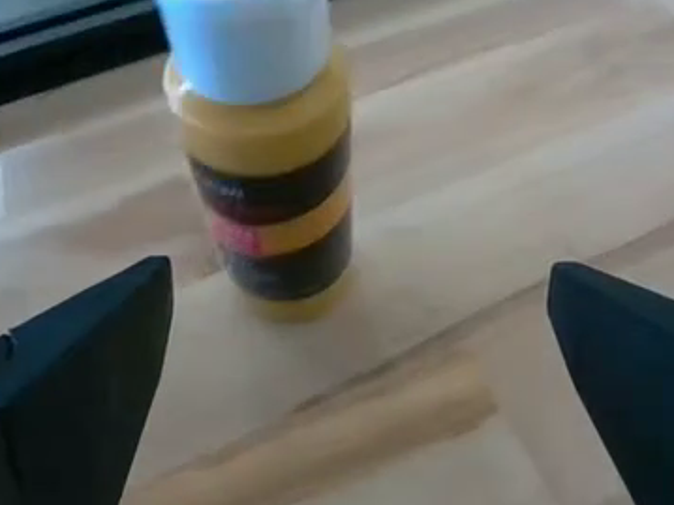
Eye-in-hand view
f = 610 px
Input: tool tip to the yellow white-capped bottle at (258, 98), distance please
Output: 3.9cm
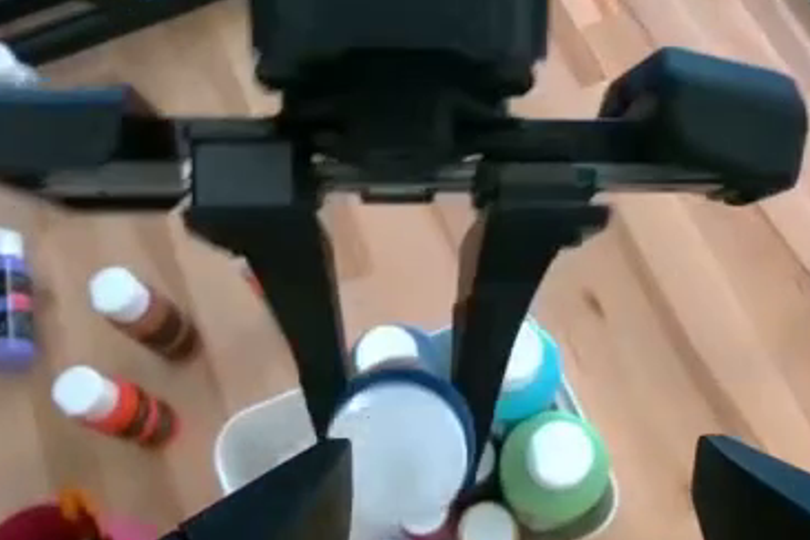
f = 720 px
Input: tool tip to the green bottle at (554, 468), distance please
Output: 19.5cm
